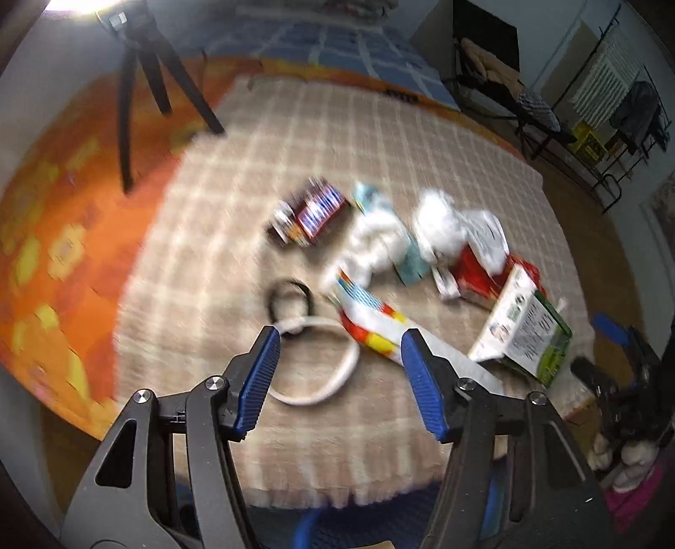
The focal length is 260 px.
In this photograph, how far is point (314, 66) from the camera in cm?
40.6

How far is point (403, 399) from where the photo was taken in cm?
18.5

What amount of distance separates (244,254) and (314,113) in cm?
22.9

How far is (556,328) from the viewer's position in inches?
7.91

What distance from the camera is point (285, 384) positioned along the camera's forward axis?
16.9 centimetres

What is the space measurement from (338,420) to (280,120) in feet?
1.076

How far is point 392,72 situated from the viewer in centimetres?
54.7

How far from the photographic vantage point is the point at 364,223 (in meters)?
0.206

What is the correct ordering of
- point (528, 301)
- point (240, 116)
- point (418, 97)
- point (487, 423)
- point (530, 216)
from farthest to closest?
point (418, 97), point (530, 216), point (240, 116), point (528, 301), point (487, 423)

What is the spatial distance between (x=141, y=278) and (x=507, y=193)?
51.2 centimetres

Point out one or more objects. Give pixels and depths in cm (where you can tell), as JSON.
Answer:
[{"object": "blue basket", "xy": [372, 524]}, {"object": "dark candy wrapper", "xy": [314, 212], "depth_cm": 21.9}, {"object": "black hair tie", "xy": [290, 295]}, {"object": "white ring band", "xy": [338, 370]}]

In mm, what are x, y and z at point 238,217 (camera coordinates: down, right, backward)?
(-43, -87, -213)

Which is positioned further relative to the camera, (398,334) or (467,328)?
(467,328)

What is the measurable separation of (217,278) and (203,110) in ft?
0.621

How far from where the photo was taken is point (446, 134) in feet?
1.255

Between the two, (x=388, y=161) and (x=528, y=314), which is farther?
(x=388, y=161)

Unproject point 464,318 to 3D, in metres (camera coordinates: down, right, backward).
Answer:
(0.050, 0.122, -0.229)

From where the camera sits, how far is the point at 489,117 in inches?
54.59
